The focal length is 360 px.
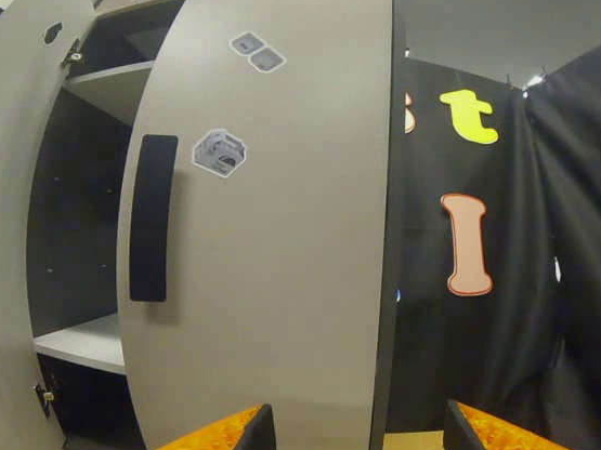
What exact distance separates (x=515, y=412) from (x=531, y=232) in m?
0.683

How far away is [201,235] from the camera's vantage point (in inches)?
10.27

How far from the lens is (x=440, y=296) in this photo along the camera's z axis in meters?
0.824

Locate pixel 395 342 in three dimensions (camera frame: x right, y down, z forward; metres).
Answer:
(0.236, 0.336, 0.803)

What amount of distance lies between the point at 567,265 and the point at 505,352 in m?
0.363

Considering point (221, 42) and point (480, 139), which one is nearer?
point (221, 42)

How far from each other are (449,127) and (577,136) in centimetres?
42.3

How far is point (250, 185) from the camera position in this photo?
27.0cm

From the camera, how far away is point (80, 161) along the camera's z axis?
20.46 inches

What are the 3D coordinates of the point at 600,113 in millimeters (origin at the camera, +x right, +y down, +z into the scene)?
(852, -424, 694)

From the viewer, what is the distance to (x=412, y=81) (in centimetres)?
103.3

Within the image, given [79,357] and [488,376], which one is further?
[488,376]

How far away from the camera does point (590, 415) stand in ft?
1.881

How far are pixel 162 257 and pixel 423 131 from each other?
0.900m

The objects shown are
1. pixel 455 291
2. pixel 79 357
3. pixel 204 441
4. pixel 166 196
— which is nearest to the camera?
pixel 204 441

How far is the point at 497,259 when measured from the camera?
0.877 metres

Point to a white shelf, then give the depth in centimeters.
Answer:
[86,342], 46.7 centimeters

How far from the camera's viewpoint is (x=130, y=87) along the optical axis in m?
0.478
